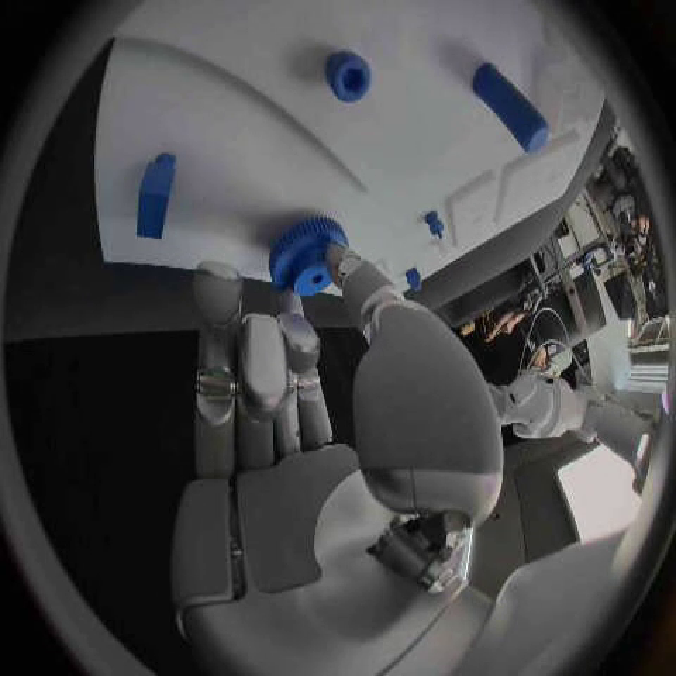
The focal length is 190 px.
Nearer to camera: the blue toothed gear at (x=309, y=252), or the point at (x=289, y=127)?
The point at (x=289, y=127) is nearer.
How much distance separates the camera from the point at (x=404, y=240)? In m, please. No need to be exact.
About 0.18 m.
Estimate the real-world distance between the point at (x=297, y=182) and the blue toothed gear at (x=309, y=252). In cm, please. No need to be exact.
Roughly 4 cm in a straight line.
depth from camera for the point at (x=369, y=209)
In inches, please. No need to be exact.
5 in, roughly.
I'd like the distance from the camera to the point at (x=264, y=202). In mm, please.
Roughly 99 mm from the viewpoint.
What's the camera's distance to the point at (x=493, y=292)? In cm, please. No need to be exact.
Somewhere near 101 cm.
